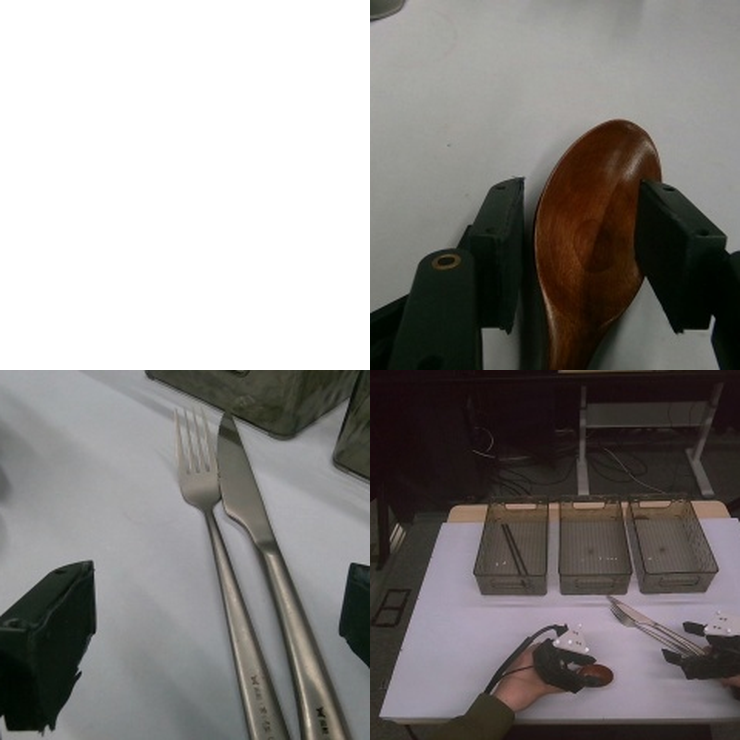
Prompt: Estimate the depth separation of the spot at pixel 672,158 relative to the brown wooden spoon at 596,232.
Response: It's 4 cm deeper.

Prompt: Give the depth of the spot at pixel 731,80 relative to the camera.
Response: The spot at pixel 731,80 sits about 16 cm away.

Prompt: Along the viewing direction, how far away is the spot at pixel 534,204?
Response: 11 cm.

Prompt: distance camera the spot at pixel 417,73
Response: I'd say 14 cm.

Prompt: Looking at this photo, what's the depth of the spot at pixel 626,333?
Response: The camera is 10 cm from the spot at pixel 626,333.

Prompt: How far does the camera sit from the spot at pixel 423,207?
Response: 11 cm or so.

